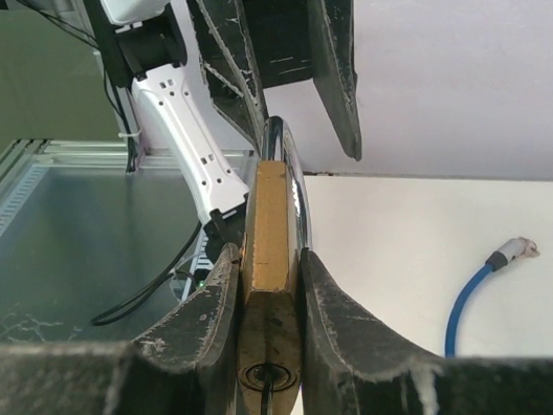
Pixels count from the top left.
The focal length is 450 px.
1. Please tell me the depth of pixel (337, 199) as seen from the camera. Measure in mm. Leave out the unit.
770
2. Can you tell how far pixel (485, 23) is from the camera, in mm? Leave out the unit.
671
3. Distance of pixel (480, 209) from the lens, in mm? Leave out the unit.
736
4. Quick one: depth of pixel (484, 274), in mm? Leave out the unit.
628
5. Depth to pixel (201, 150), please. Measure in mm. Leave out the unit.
542
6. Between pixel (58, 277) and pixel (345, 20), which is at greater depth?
pixel (58, 277)
